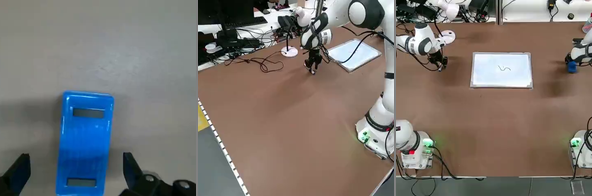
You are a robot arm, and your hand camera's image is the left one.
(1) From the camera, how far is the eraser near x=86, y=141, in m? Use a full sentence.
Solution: Along the camera's viewing axis, the eraser near x=86, y=141 is 0.159 meters out.
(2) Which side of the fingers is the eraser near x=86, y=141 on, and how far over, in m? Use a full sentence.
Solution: Measured sideways from the fingers, the position of the eraser near x=86, y=141 is 0.008 meters to the right.
